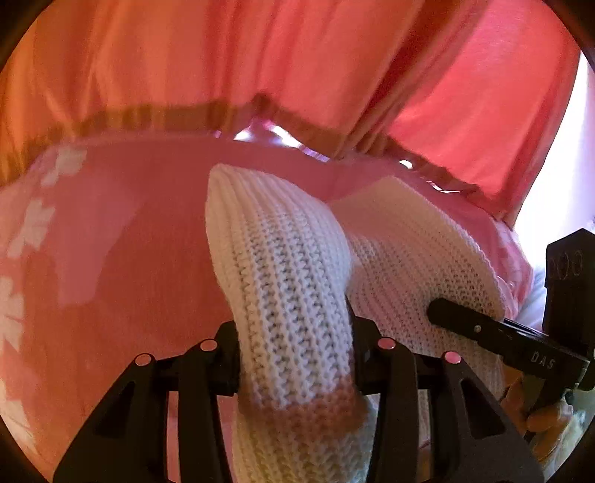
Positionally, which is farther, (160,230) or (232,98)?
(232,98)

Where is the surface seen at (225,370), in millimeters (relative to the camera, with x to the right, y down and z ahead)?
(-26, 46, 70)

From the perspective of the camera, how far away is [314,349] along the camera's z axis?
78 millimetres

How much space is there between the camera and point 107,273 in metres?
0.192

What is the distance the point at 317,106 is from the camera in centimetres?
39.6

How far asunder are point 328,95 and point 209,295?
1.304 feet

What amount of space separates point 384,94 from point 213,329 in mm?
508

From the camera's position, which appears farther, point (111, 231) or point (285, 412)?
point (111, 231)

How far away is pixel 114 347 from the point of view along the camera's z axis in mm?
154

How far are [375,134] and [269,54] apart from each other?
335 mm

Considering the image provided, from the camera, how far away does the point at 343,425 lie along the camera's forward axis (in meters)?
0.065

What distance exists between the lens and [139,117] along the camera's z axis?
0.306 meters

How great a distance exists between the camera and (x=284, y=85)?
0.368 meters

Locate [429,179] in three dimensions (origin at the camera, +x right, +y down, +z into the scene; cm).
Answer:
(44.5, -21.0, 65.9)

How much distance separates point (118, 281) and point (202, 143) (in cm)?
29.7

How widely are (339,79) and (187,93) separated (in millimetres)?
278

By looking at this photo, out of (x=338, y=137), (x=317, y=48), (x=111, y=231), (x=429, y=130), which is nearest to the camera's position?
(x=111, y=231)

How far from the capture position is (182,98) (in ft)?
1.036

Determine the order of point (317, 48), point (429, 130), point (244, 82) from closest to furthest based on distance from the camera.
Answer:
point (317, 48) < point (244, 82) < point (429, 130)

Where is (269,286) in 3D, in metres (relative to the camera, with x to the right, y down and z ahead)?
(-0.011, 0.018, 0.093)

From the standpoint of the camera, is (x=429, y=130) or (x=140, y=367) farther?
(x=429, y=130)

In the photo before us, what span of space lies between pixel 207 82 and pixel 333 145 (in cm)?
29.8

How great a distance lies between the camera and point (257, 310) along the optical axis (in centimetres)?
8.7
